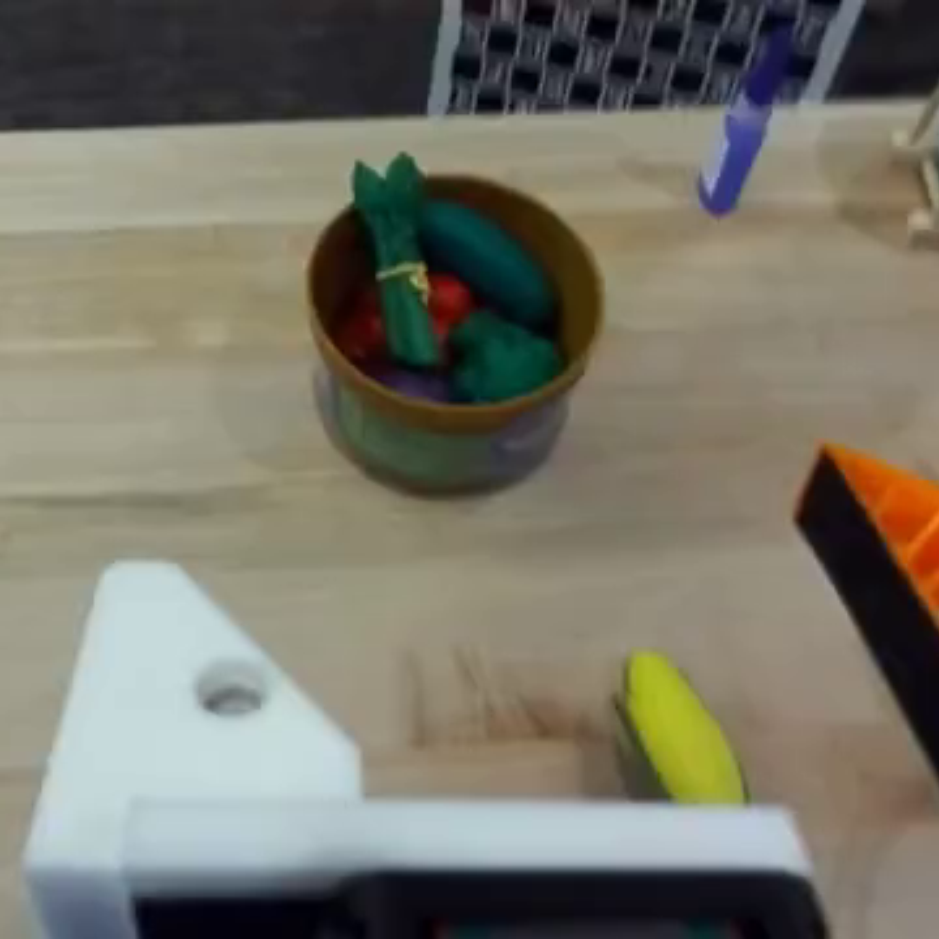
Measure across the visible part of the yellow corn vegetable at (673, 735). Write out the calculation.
Physical size ≈ 3.8 cm
Opposite edges: (641, 755), (711, 714)
Size in the image = sqrt((711 - 641)^2 + (755 - 714)^2) = 81 px
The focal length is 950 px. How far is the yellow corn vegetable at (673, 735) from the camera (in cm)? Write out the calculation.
Depth = focal length * physical size / size in the image = 950 * 3.8 / 81 = 44.6 cm
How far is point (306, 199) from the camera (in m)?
0.667
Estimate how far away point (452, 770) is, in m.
0.444
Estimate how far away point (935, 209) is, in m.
0.634
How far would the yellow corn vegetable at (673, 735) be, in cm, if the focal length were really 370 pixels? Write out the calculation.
Depth = focal length * physical size / size in the image = 370 * 3.8 / 81 = 17.4 cm
